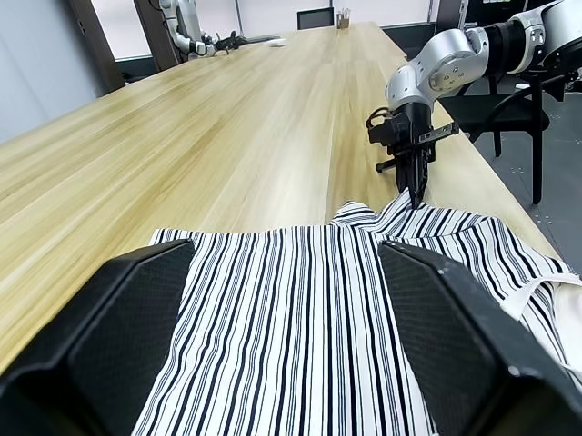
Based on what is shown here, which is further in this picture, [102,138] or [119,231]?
[102,138]

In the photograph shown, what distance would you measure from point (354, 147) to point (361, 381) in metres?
0.407

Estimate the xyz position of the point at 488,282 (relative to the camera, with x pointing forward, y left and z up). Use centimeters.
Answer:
(24.9, -17.6, -4.4)

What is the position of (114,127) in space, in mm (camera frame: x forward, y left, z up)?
(710, 461, 274)

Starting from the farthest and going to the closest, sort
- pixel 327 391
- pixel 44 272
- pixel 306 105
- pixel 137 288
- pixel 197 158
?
pixel 306 105 → pixel 197 158 → pixel 44 272 → pixel 327 391 → pixel 137 288

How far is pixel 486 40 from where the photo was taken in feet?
1.068

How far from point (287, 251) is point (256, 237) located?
48 mm

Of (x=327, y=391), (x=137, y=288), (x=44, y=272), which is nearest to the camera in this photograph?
(x=137, y=288)

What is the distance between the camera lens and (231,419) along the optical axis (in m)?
0.189

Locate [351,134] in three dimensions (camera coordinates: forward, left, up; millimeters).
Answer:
(542, -115, 196)

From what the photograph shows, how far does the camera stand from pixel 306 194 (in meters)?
0.401

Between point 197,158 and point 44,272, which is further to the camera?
point 197,158

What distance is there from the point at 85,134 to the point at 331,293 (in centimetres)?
75.5

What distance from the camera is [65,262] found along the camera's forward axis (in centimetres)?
33.1

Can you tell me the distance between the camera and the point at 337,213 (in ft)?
1.152

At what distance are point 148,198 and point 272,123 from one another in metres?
0.334

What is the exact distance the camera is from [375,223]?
1.059ft

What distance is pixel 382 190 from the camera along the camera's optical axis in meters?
0.392

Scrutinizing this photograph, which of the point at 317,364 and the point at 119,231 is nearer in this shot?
the point at 317,364

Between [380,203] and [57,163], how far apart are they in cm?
63.2

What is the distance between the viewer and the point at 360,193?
0.391m

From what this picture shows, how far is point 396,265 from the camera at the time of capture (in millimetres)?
86

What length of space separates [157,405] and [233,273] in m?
0.128
